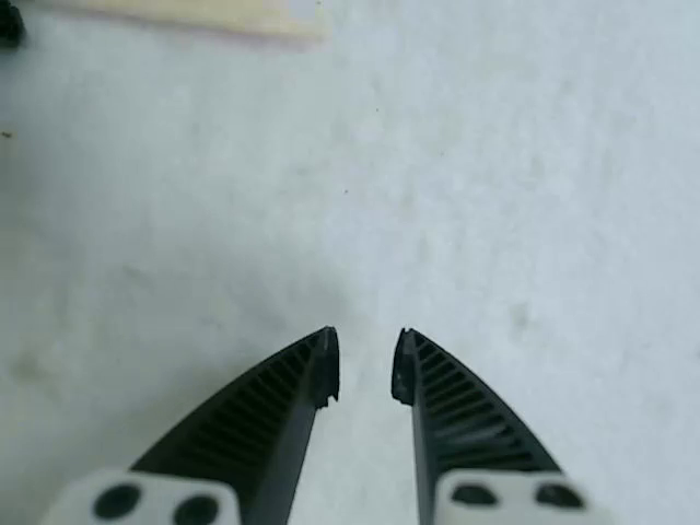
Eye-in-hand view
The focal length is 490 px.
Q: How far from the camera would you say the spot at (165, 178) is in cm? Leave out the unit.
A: 16.0
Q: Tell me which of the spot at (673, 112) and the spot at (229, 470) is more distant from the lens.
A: spot at (673, 112)
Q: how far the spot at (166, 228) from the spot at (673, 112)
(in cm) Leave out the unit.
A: 21.8
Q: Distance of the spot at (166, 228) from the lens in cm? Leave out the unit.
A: 16.0
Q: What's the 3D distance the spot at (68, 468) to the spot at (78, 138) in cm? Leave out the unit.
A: 10.1
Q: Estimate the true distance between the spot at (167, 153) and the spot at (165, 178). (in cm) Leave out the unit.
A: 0.8
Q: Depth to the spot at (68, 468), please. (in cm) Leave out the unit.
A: 14.9
